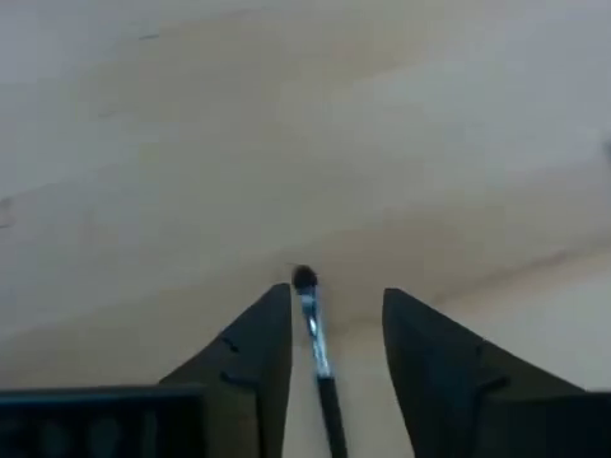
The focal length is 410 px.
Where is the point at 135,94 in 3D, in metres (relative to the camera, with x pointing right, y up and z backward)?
(-0.056, 0.044, -0.135)

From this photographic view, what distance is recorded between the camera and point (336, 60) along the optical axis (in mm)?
135

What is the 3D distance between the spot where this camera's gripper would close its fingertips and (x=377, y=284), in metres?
0.037

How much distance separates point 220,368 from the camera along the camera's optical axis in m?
0.063

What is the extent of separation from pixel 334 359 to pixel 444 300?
1.74 inches

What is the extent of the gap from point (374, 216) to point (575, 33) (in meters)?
0.090

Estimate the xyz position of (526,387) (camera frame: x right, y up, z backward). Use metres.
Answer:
(0.032, -0.023, -0.058)

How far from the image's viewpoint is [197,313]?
0.143 m

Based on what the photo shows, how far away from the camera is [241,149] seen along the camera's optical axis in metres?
0.138

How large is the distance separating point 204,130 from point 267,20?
41 millimetres

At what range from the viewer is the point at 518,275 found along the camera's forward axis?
0.144 meters

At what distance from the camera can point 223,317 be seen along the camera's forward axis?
0.144m

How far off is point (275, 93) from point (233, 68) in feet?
0.052

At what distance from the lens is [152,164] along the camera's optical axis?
0.451 ft

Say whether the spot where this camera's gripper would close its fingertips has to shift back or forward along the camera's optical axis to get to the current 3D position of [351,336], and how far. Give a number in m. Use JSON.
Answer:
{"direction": "forward", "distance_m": 0.036}

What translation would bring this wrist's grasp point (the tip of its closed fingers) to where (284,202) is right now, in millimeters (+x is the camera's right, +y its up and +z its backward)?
(-17, 29, -30)

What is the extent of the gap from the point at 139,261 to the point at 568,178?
0.492 ft

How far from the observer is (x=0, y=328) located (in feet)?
0.468

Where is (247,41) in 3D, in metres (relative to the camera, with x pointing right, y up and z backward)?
(-0.019, 0.061, -0.134)

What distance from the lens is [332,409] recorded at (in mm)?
148

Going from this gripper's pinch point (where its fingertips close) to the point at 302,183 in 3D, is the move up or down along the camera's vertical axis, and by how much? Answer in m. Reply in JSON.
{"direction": "up", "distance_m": 0.035}

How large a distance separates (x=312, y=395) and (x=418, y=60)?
12.1 cm
